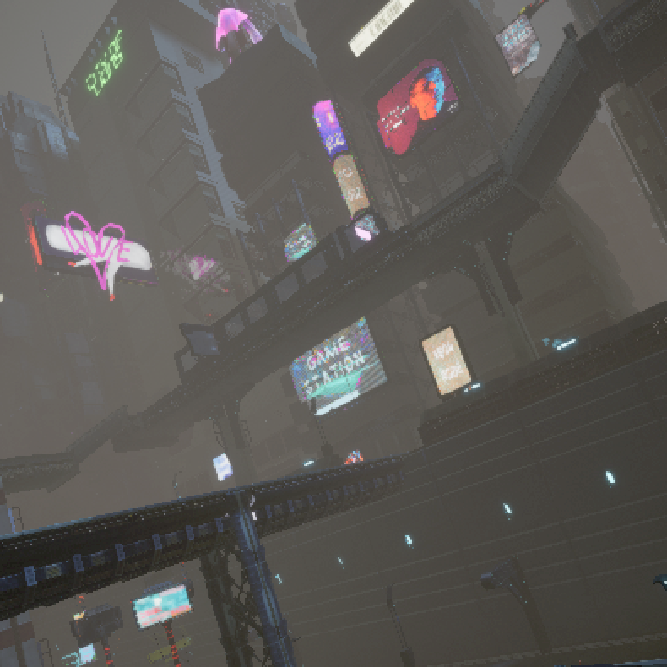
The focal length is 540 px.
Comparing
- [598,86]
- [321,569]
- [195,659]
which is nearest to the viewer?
[598,86]

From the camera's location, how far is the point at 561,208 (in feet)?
123

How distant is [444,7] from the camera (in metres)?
45.8

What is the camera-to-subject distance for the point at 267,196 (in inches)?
2237

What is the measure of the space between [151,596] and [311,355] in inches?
1098

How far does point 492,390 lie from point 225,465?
42448 millimetres

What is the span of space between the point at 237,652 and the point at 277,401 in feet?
124

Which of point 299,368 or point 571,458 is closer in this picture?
point 571,458

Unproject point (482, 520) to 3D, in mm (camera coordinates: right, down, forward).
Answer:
(8185, 10342, 28066)

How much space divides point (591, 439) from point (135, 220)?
2687 inches

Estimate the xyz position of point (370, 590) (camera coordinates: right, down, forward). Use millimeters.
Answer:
(2348, 16215, 32018)

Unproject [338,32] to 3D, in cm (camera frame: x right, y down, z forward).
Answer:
(69, -2596, 5198)

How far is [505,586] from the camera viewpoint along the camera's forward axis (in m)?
24.7

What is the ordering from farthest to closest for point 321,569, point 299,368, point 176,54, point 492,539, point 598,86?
point 176,54, point 299,368, point 321,569, point 598,86, point 492,539

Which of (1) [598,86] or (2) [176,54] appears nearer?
(1) [598,86]

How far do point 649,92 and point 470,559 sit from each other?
98.3 feet

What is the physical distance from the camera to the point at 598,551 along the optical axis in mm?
24251

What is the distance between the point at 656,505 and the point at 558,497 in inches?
175

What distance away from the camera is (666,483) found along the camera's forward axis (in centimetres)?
2285

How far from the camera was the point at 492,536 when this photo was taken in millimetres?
27631

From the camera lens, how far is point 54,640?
5679 centimetres

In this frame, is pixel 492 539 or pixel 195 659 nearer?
pixel 492 539

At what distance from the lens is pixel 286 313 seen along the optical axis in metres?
38.9
